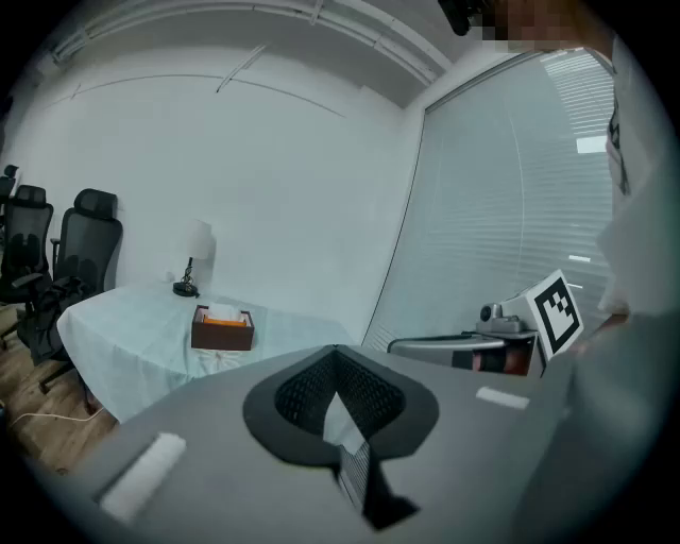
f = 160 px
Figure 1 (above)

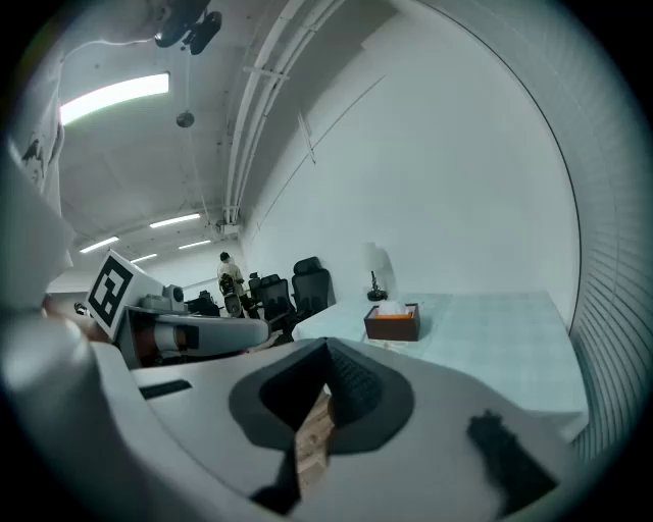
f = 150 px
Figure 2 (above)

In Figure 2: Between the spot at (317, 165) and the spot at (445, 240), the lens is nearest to the spot at (445, 240).
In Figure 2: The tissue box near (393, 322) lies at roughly 20.2 inches from the camera.
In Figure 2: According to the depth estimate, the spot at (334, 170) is 45.6 inches from the camera.
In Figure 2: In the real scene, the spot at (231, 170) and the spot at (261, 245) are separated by 65.6 inches, point to point.
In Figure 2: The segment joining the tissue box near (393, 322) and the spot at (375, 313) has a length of 5.1 inches.
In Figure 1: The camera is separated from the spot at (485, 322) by 5.5 inches.
